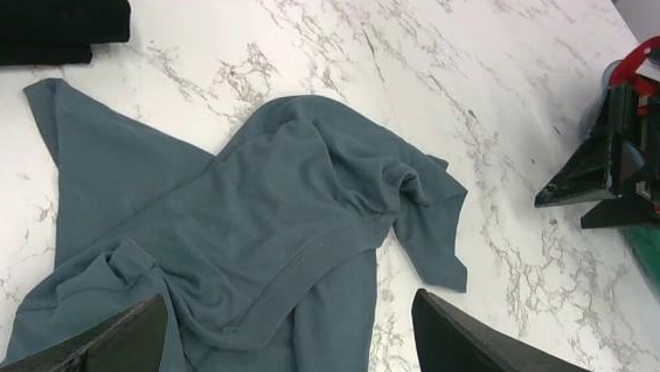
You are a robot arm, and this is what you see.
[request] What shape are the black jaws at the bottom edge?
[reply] Tapered, narrowing to tips
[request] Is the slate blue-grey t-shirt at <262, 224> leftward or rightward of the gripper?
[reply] left
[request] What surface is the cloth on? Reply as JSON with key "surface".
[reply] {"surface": "white marble-patterned tabletop"}
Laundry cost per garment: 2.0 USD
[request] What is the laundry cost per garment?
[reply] 2.0 USD
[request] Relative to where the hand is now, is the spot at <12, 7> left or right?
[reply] left
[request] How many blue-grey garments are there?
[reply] One
